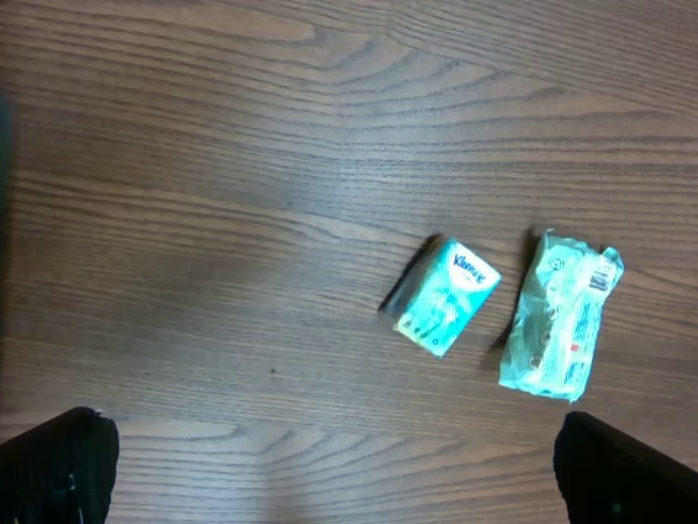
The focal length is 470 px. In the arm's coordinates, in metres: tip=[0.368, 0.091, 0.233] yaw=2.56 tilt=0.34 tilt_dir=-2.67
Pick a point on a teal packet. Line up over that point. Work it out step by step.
Teal packet: at (573, 275)
Where the gripper would land: (272, 254)
Gap right in the picture ≈ 0.216 m
Gap up in the picture ≈ -0.016 m
Picture right, in the arm's axes = (cos(yaw), sin(yaw)) = (cos(2.56), sin(2.56)) = (-0.836, 0.549)
Picture up, in the arm's axes = (-sin(yaw), cos(yaw)) = (-0.549, -0.836)
Move = gap right * picture right + gap up * picture up = 0.216 * (-0.836, 0.549) + (-0.016) * (-0.549, -0.836) = (-0.172, 0.132) m
New position = tip + move = (0.368, 0.091) + (-0.172, 0.132) = (0.196, 0.223) m
Distance to move = sqrt((-0.172)^2 + 0.132^2) = 0.217 m
Lined up to begin with (within 0.02 m)? 0.217 >= 0.02, so no
